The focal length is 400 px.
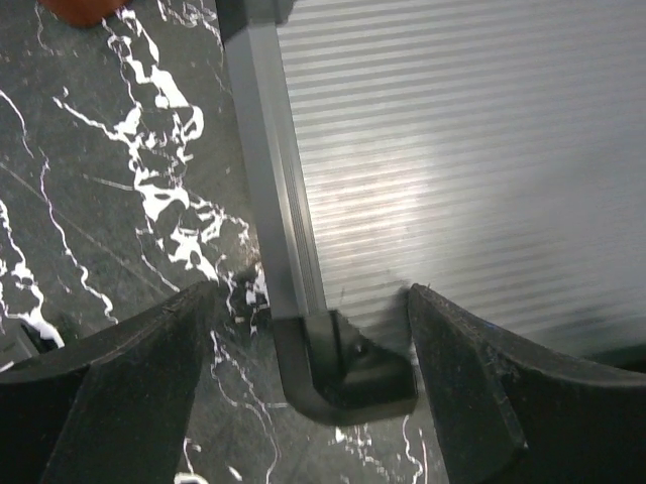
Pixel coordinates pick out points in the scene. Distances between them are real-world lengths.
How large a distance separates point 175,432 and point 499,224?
0.441ft

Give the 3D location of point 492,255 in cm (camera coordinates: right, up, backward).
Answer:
(6.9, -0.4, -15.4)

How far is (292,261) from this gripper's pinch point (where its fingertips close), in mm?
14

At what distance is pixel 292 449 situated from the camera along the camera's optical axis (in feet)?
0.80

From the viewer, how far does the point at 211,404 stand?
24.0 cm

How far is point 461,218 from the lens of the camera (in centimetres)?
15.4

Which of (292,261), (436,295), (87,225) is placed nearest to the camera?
(436,295)

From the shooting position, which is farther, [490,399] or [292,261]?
[292,261]

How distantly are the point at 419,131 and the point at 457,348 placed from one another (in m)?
0.09

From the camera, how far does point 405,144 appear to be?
0.502 ft

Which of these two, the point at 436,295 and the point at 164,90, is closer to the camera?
the point at 436,295

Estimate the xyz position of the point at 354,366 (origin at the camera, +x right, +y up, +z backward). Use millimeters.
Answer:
(15, -45, -147)

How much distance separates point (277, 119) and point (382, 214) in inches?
2.10

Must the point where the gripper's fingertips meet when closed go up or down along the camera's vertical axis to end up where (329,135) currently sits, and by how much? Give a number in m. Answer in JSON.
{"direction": "up", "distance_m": 0.060}

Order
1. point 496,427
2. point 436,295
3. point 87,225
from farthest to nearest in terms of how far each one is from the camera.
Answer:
point 87,225 > point 436,295 > point 496,427

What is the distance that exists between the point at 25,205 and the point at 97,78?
3.51 inches

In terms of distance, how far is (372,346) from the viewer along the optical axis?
148 millimetres

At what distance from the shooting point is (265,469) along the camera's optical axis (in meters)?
0.24

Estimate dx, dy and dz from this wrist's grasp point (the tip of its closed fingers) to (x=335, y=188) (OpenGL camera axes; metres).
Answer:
(0.009, 0.040, 0.000)

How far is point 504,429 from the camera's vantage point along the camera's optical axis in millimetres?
75

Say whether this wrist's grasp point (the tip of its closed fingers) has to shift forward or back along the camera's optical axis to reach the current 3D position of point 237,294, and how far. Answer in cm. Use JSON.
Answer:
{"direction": "forward", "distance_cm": 9.4}

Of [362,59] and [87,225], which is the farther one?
[87,225]

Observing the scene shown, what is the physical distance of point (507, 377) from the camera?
7.4cm

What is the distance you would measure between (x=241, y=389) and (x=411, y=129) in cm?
18.0

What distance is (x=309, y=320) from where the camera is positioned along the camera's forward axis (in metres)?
0.15

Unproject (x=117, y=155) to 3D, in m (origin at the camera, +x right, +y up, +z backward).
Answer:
(-0.122, 0.055, -0.241)
